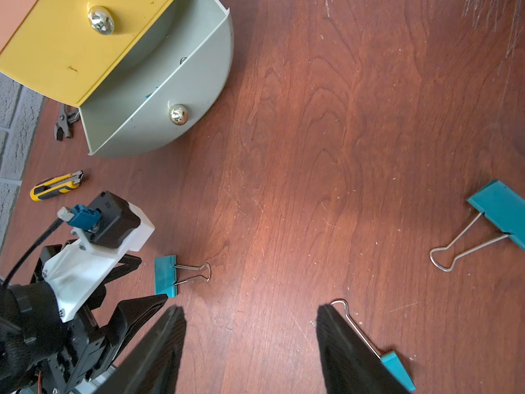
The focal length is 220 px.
**Question:** Between the teal binder clip at (x=512, y=209) and the half-hidden clip at (x=387, y=359), which has the larger pixel column number, counting from the image's left edge: the teal binder clip at (x=512, y=209) or the half-hidden clip at (x=387, y=359)?
**Answer:** the teal binder clip

**Question:** Using column numbers that increase to the right, is the column of the teal binder clip at (x=512, y=209) the bigger number compared with the half-hidden clip at (x=387, y=359)?
**Answer:** yes

